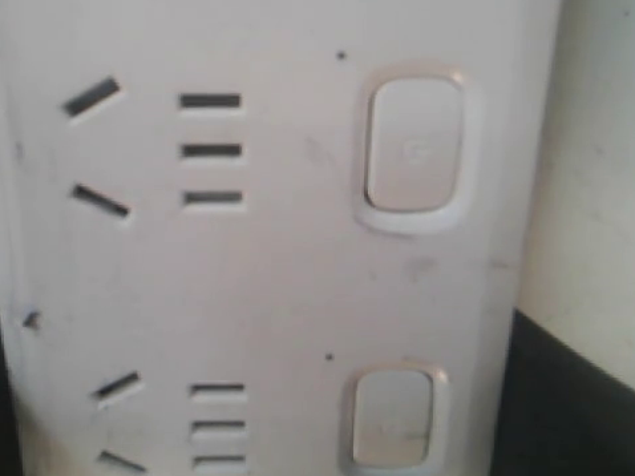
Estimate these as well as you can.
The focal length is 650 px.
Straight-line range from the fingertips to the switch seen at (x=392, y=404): 0.05 metres.
